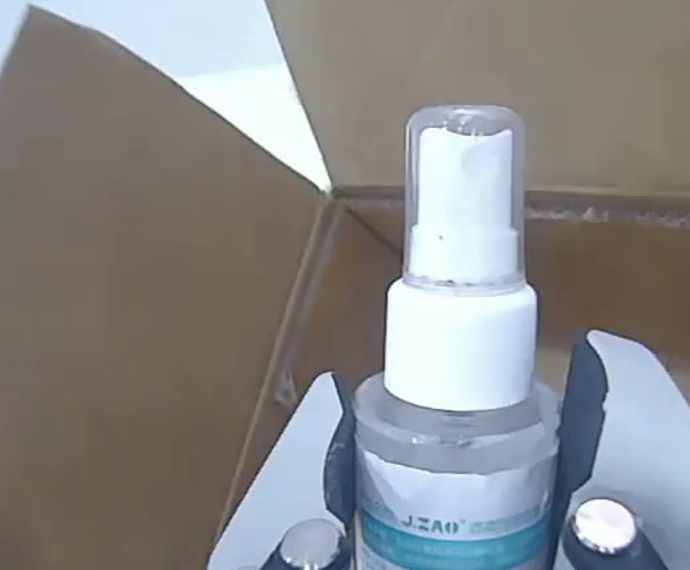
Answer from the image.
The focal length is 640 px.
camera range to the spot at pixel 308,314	27.8 cm
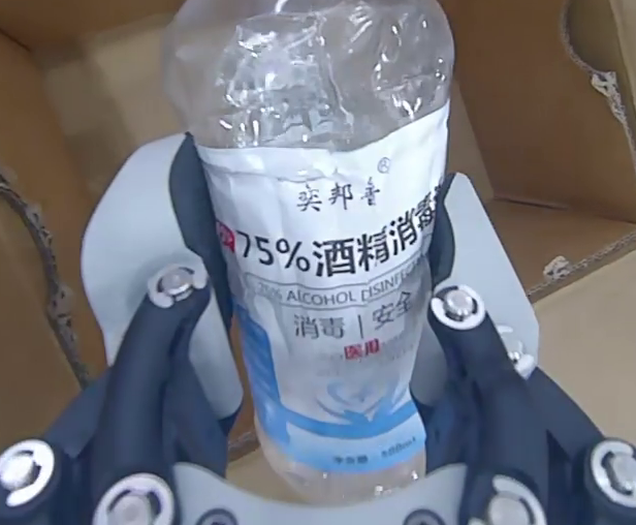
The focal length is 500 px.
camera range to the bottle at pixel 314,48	8.9 cm
